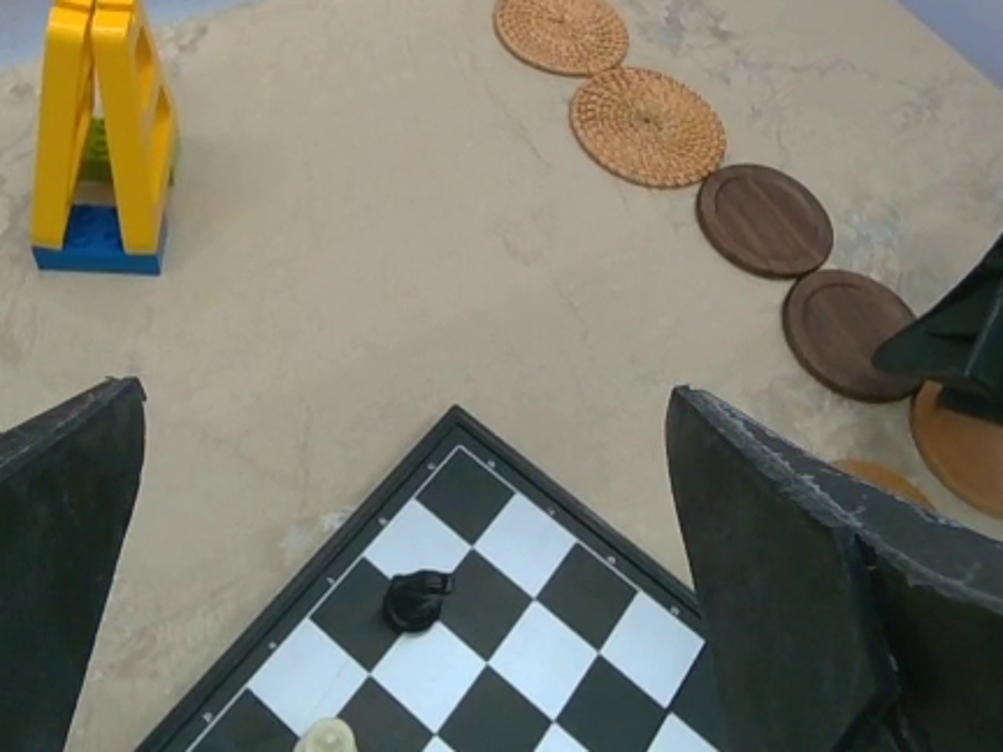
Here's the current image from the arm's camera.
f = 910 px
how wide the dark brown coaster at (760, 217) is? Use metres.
0.088 m
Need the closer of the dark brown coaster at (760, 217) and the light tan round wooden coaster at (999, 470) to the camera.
the light tan round wooden coaster
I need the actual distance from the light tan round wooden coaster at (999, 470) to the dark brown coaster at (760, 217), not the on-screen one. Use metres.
0.197 m
